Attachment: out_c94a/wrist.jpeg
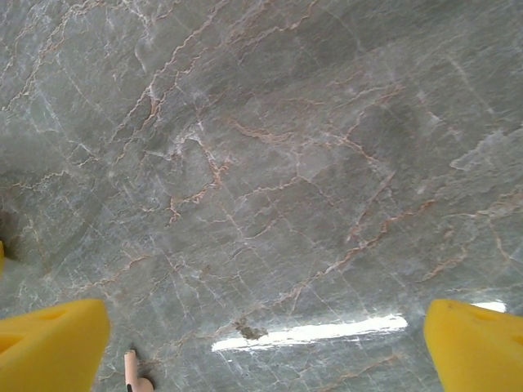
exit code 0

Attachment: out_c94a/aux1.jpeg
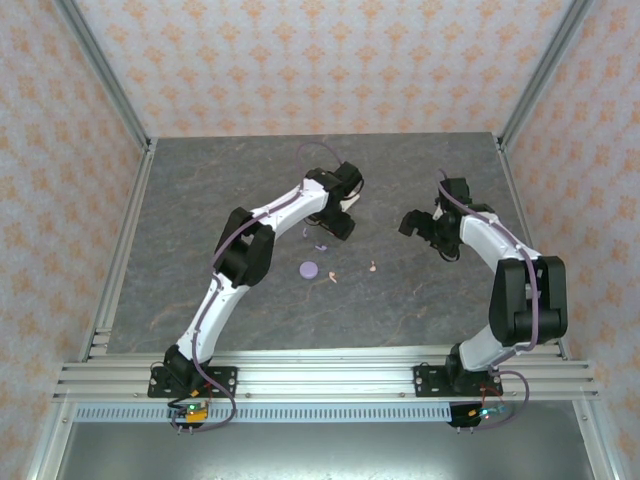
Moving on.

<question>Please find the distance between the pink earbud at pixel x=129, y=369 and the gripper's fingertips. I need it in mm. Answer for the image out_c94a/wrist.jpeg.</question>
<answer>141</answer>
